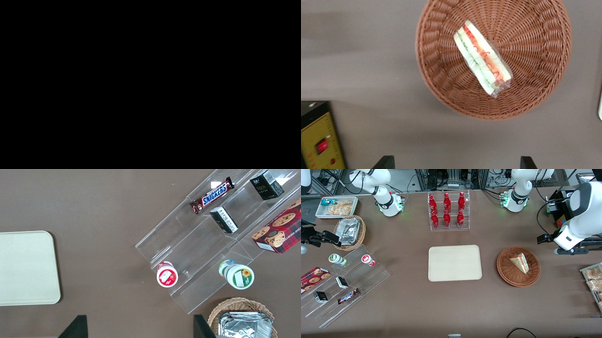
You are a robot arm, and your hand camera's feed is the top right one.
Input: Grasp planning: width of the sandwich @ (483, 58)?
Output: 55 mm
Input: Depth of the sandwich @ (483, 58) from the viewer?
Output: 368 mm
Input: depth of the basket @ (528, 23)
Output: 422 mm
